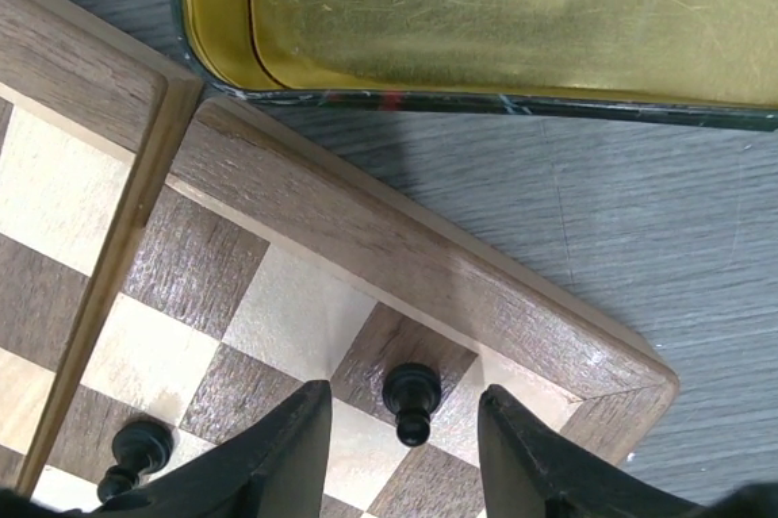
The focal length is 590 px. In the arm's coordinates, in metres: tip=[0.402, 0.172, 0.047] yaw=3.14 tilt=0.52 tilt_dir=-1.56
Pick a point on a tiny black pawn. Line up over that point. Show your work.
Tiny black pawn: pixel (413, 391)
Where the gripper would land: (400, 394)
Offset right in the image ~ 0.003 m
Offset up in the image ~ 0.001 m
Image right, in the arm's axes = (cos(yaw), sin(yaw)) = (cos(3.14), sin(3.14)) = (-1.000, 0.002)
Image up, in the arm's axes = (-sin(yaw), cos(yaw)) = (-0.002, -1.000)
Move = offset right * image right + offset up * image up = 0.003 * (-1.000, 0.002) + 0.001 * (-0.002, -1.000) = (-0.003, -0.001) m
Target = tip + move = (0.402, 0.172) + (-0.003, -0.001) = (0.399, 0.171) m
Distance to move = sqrt((-0.003)**2 + (-0.001)**2) = 0.003 m
Already lined up (within 0.02 m)? 0.003 < 0.02, so yes
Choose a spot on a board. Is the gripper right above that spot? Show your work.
Board: pixel (19, 119)
Where the gripper would land: (400, 394)
Offset right in the image ~ -0.084 m
Offset up in the image ~ 0.067 m
Image right, in the arm's axes = (cos(yaw), sin(yaw)) = (cos(3.14), sin(3.14)) = (-1.000, 0.002)
Image up, in the arm's axes = (-sin(yaw), cos(yaw)) = (-0.002, -1.000)
Move = offset right * image right + offset up * image up = -0.084 * (-1.000, 0.002) + 0.067 * (-0.002, -1.000) = (0.084, -0.067) m
Target = tip + move = (0.402, 0.172) + (0.084, -0.067) = (0.486, 0.105) m
Distance to move = sqrt(0.084**2 + (-0.067)**2) = 0.107 m
Lined up (within 0.02 m)? 0.107 >= 0.02, so no
